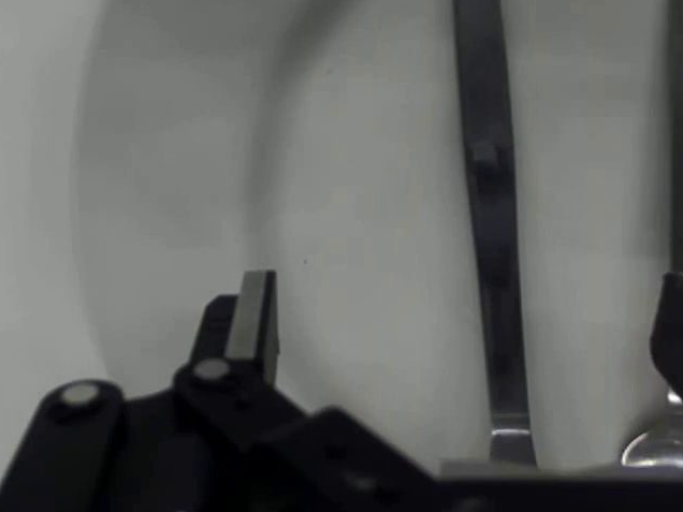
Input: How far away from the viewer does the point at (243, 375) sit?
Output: 5 in
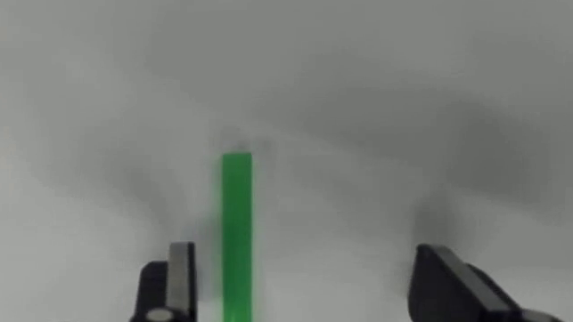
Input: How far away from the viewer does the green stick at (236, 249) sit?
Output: 6 in
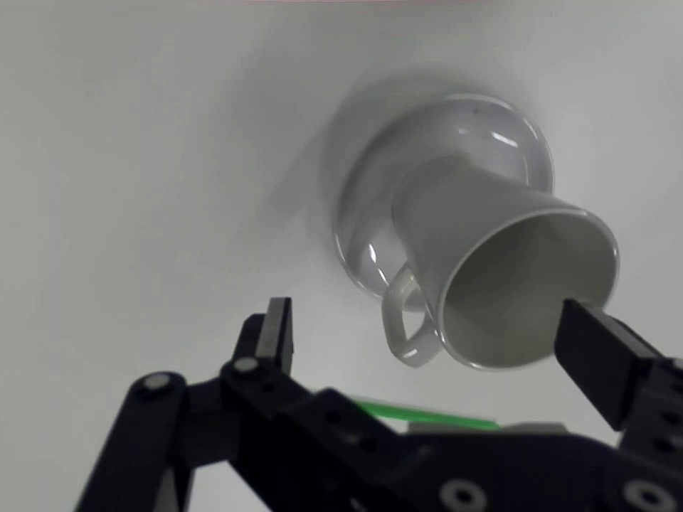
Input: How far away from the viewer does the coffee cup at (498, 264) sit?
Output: 11 in
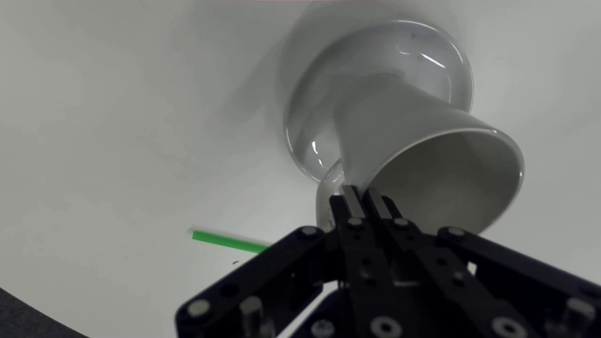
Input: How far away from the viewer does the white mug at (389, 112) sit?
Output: 7 in
